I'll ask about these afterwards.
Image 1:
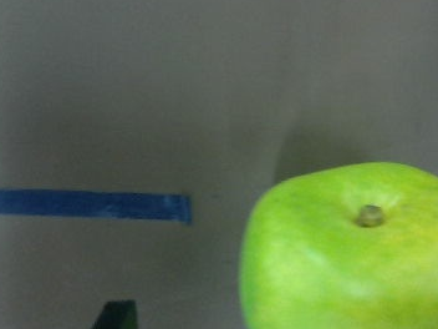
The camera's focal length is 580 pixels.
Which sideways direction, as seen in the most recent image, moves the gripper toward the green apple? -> Right.
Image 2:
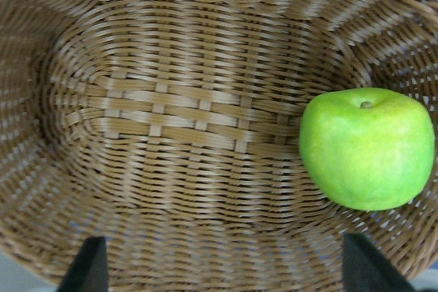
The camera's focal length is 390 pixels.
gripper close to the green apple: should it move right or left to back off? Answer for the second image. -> Left.
